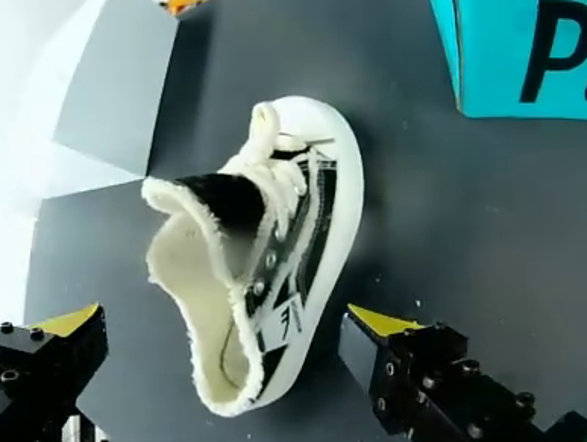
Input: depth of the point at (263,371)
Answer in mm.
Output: Maybe 204 mm.
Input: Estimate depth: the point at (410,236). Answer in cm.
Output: 23.2 cm, roughly.
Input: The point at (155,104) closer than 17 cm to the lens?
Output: no
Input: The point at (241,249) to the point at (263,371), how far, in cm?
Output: It comes to 9.7 cm.
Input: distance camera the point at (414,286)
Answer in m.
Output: 0.223 m.
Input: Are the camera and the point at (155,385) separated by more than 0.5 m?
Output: no
